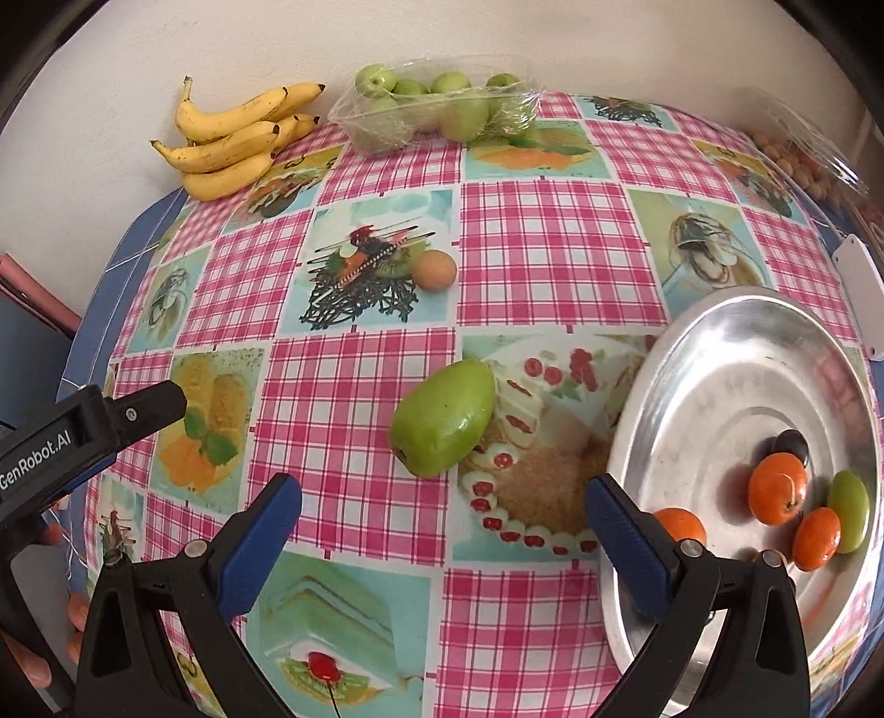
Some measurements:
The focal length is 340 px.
[request] If you faced the camera, which of your ears, right or left, would be nearer to the silver tray near (719, 343)?
a. right b. left
[reply] b
[request] In a right-to-left scan of the image, is the silver tray near (719, 343) met before or after the midpoint?
a. before b. after
[reply] a
